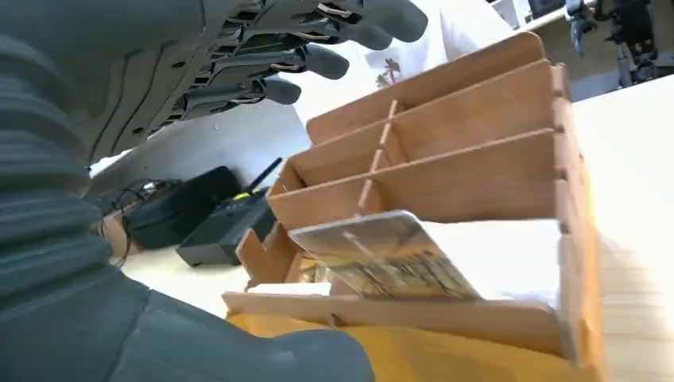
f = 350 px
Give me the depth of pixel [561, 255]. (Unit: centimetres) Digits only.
11.1
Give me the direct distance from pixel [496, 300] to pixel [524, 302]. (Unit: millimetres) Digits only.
9
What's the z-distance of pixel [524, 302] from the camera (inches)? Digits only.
4.3
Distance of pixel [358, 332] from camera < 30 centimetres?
Yes
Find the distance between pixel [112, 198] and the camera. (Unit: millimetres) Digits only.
1028
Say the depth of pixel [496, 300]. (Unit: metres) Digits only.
0.115
